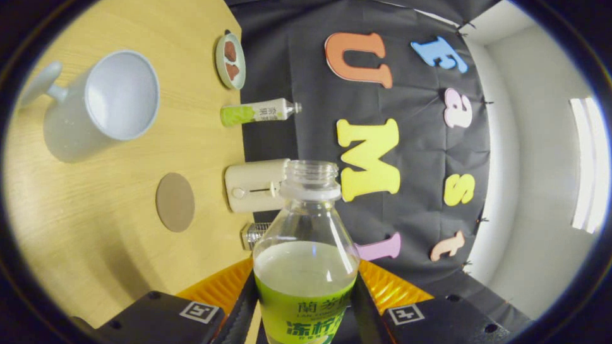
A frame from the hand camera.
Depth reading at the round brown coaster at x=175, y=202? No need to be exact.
31 cm

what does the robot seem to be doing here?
it seems to be picking up or moving an uncapped drink bottle at a table.

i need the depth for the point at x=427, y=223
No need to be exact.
90 cm

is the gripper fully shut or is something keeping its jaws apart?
held apart by a bottle

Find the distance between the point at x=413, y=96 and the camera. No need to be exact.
78 cm

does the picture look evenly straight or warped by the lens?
warped, like a fisheye lens

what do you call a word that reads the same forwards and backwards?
a palindrome

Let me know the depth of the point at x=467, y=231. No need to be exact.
95 cm

